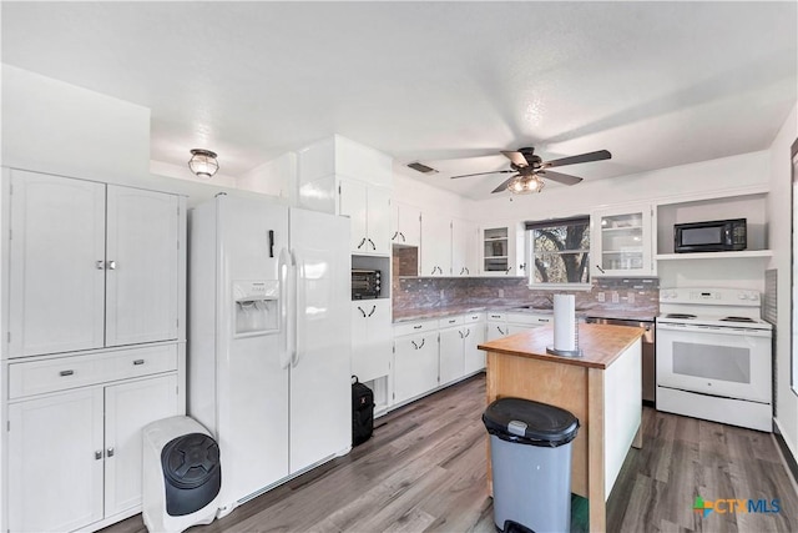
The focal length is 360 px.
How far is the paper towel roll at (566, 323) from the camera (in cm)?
198.8
